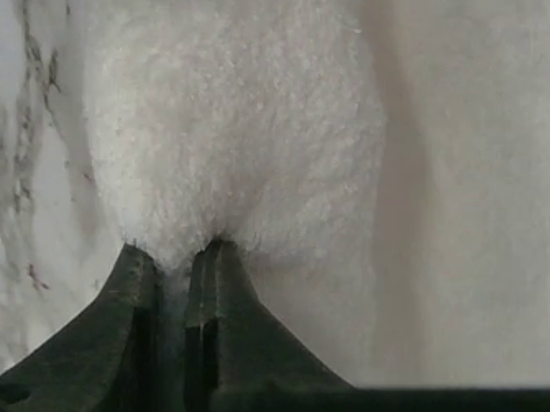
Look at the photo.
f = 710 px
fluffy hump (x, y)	(x=232, y=79)
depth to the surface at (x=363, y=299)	16.3 centimeters
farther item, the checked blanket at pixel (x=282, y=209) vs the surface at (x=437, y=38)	not in frame
